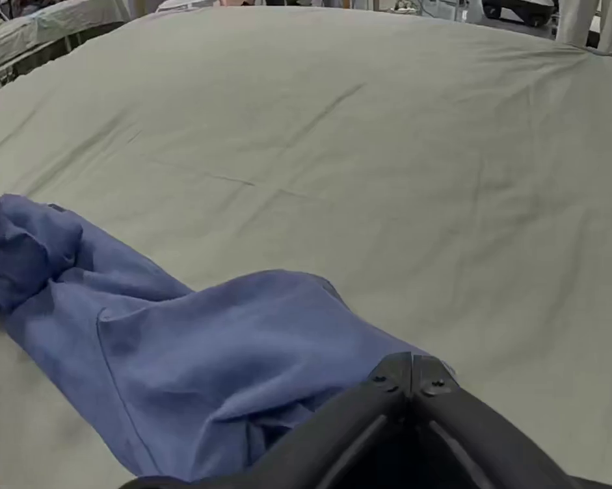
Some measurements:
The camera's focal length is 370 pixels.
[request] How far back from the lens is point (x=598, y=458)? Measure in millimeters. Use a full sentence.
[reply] Along the camera's viewing axis, point (x=598, y=458) is 143mm out.
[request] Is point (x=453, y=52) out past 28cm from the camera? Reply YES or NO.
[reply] YES
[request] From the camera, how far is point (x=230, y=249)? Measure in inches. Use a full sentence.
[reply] The camera sees point (x=230, y=249) at a depth of 11.7in.
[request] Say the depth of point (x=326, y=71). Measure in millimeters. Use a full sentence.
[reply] The distance from the camera to point (x=326, y=71) is 554mm.
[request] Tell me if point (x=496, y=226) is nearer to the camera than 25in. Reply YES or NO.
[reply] YES
